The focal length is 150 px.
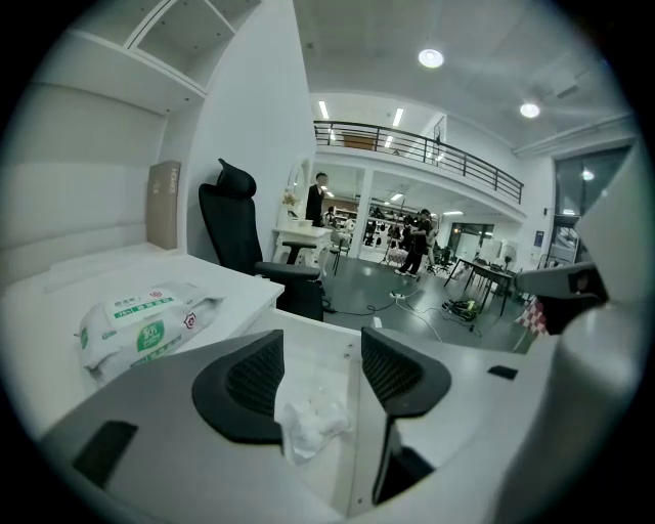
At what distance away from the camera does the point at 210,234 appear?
541 millimetres

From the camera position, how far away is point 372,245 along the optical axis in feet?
13.384

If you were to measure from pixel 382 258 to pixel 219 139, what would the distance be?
13.054 ft

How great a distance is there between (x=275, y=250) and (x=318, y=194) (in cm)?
150.7

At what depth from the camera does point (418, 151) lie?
3.107m

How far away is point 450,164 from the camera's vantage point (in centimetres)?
302.7

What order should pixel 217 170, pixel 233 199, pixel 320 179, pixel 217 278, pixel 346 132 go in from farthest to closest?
pixel 346 132
pixel 320 179
pixel 233 199
pixel 217 170
pixel 217 278

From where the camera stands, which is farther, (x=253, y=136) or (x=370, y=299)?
(x=370, y=299)

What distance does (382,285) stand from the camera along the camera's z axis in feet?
8.299

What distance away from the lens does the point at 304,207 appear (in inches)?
80.40

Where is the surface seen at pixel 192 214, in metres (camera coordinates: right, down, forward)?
(-0.602, -0.200, 0.553)

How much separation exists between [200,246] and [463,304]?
2956 millimetres

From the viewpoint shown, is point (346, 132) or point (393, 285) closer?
point (393, 285)

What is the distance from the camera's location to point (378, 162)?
10.690ft

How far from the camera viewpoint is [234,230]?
714 millimetres

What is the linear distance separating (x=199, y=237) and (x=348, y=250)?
3.516 metres

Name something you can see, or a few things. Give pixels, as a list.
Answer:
- crumpled tissue (312,425)

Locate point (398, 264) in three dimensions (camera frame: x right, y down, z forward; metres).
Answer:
(1.890, 0.152, 3.827)
